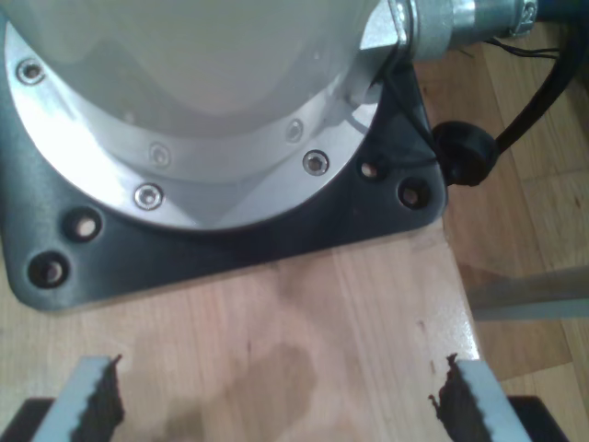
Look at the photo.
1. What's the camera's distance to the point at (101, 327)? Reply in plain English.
The point at (101, 327) sits about 7.0 inches away.
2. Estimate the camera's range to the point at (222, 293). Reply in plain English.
Estimated at 7.3 inches.
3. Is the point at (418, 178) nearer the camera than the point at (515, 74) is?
yep
